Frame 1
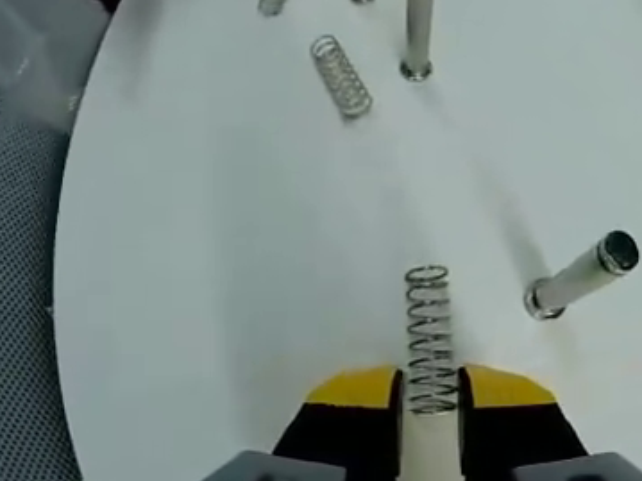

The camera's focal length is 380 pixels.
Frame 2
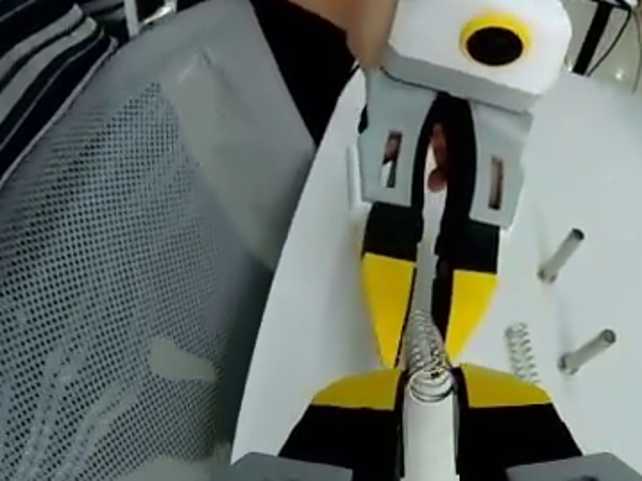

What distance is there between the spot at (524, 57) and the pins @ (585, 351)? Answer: 0.188 metres
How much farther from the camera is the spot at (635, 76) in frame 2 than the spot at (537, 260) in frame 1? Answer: 1.867 metres
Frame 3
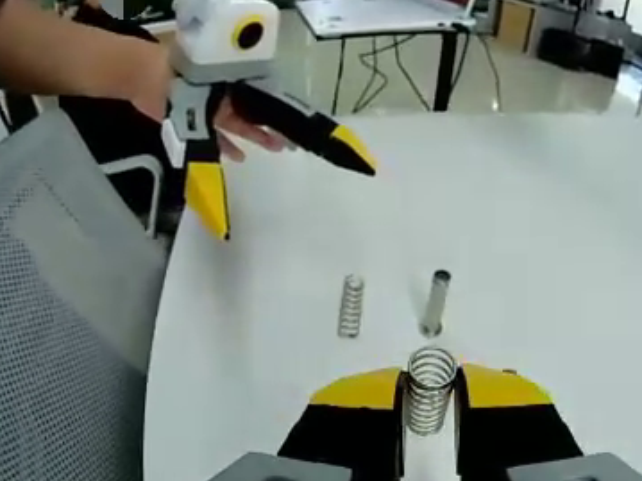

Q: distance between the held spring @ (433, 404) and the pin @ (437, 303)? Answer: 0.131 metres
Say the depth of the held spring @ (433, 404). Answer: 0.116 metres
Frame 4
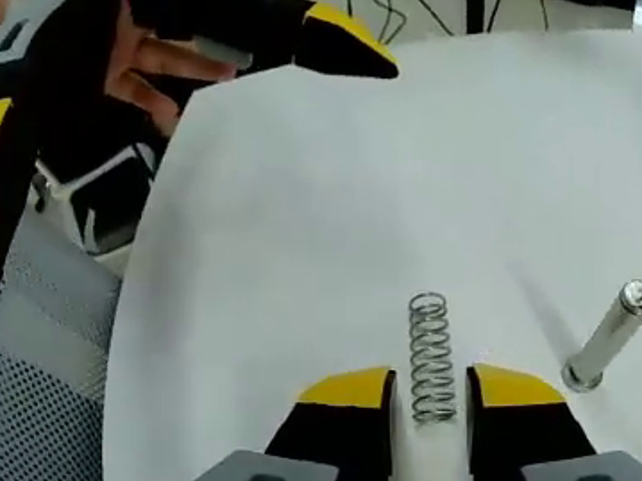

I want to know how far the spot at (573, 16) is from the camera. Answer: 2.739 metres
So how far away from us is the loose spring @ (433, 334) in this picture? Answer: 0.144 metres
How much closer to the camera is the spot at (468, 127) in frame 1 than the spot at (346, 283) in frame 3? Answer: 0.145 metres
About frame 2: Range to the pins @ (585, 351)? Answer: 0.192 metres
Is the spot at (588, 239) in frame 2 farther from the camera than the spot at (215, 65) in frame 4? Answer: yes
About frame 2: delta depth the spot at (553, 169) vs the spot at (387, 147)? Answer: 0.179 metres
